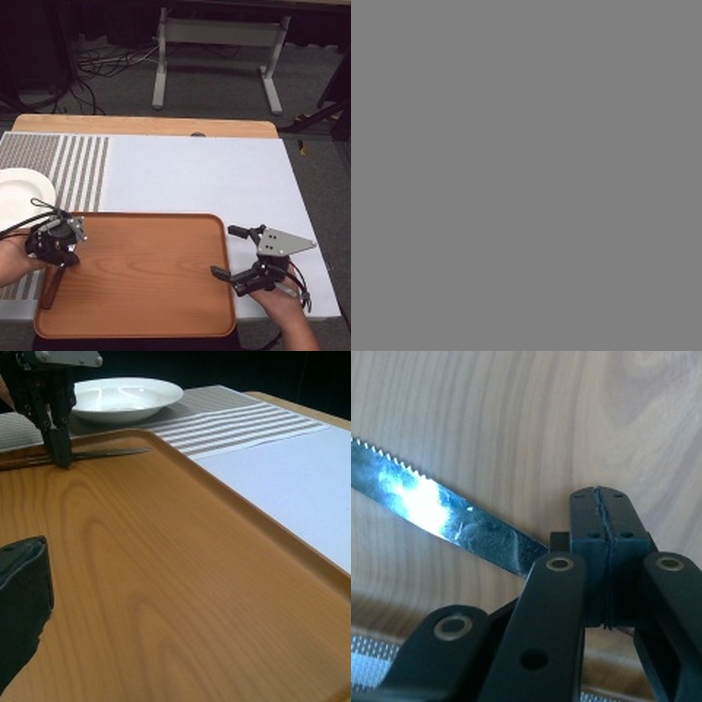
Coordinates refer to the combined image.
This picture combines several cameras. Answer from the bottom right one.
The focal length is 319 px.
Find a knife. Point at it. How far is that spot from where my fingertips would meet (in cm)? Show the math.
Where the fingertips would meet: at (587, 512), depth ≈ 10.8 cm
Knife: at (401, 494), depth ≈ 10.2 cm
Forward = object depth - fingertip depth = 10.2 - 10.8 = -0.6 cm
Right of the fingertips ≈ -6.0 cm
Down from the fingertips ≈ -0.6 cm
Distance = √(forward² + right² + down²) = √((-0.6)² + (-6.0)² + (-0.6)²) = 6.1 cm
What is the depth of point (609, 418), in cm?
10.6
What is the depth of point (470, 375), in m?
0.100
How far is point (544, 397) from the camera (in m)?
0.103
